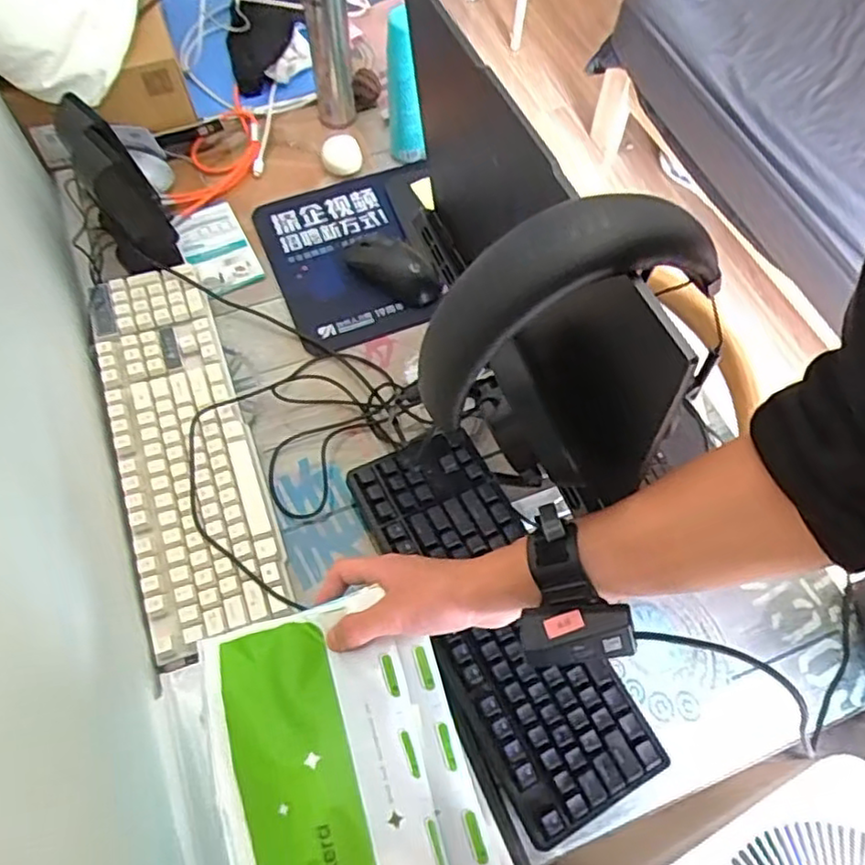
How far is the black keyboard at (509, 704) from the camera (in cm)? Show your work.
Edges: (392, 452), (606, 811)
Real size ≈ 37.6 cm
Apparent size = √((606 - 392)² + (811 - 452)²) = 418 px
Focal length ≈ 680 px
Depth = focal length · real size / apparent size = 680 · 37.6 / 418 = 61.2 cm
